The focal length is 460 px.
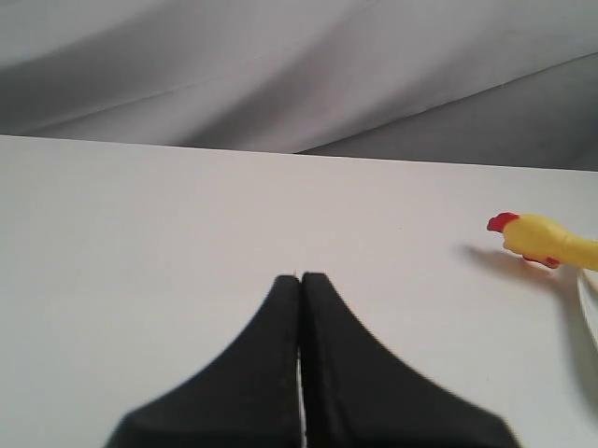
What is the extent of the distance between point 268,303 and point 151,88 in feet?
2.243

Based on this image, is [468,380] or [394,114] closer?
[468,380]

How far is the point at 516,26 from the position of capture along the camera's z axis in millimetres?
738

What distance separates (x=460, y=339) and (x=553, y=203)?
0.288 meters

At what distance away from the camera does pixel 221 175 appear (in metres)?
0.566

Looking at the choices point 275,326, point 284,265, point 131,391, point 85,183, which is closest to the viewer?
point 275,326

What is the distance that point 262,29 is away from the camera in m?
0.700

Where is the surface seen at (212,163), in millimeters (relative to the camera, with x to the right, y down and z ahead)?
(-109, -50, 591)

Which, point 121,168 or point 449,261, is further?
point 121,168

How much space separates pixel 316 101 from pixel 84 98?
1.202 feet

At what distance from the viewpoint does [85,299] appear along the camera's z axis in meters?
0.368

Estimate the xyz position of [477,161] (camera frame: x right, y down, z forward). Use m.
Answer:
(0.347, -0.081, 0.889)

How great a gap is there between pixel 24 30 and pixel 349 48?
18.88 inches

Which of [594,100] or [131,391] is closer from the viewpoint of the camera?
[131,391]

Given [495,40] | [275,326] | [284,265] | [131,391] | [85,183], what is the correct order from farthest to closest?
[495,40] > [85,183] > [284,265] > [131,391] > [275,326]

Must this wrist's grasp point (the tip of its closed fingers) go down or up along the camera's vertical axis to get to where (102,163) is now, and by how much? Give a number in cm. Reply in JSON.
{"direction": "up", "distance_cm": 8.0}

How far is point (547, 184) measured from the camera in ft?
1.962

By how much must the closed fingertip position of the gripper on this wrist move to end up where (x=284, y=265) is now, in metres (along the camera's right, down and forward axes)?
(-0.013, 0.026, 0.301)

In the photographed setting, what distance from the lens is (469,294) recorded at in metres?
0.402

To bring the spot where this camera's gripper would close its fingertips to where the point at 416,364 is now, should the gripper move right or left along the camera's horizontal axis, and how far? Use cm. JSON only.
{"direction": "right", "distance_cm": 8.4}

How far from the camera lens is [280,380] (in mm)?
70

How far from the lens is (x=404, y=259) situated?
44.1 cm

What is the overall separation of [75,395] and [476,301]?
31.1 cm

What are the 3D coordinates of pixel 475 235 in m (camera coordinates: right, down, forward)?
(0.186, 0.034, 0.484)

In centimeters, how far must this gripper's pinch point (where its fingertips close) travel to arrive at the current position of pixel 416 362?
24.5

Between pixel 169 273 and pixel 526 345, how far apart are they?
29.3cm

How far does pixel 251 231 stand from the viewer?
1.528 ft
